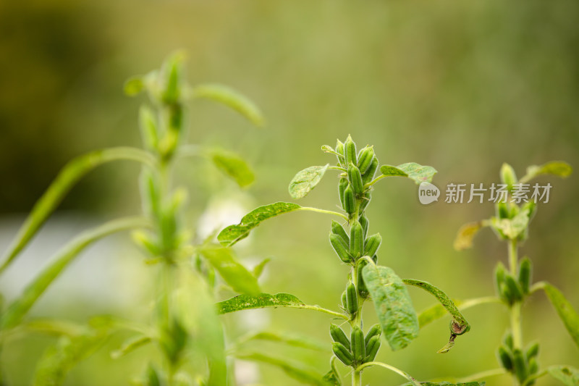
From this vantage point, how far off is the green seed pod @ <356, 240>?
47.7 cm
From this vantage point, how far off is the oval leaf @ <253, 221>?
48.5 cm
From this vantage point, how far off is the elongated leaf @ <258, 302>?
49.1 cm
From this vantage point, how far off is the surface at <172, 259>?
59.5 cm
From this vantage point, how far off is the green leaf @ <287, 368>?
56.2 cm
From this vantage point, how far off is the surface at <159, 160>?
63.7 cm
